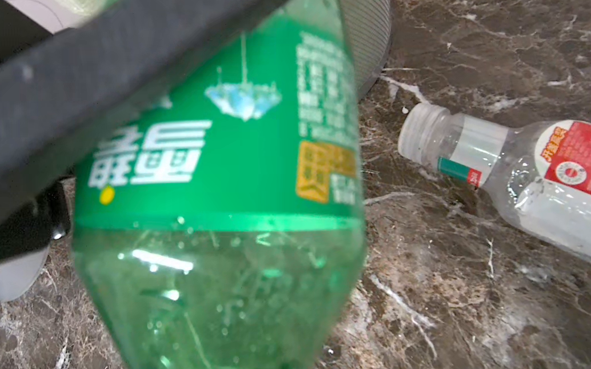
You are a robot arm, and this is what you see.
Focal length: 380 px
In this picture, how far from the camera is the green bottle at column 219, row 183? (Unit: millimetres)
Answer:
61 millimetres
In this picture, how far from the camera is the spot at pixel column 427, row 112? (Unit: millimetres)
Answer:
298 millimetres
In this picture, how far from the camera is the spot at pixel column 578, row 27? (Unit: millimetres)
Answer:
351 millimetres
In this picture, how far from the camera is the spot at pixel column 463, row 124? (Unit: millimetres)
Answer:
290 millimetres
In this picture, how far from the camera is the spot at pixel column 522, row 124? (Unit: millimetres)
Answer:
327 millimetres
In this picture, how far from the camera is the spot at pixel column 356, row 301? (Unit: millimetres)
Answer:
300 millimetres
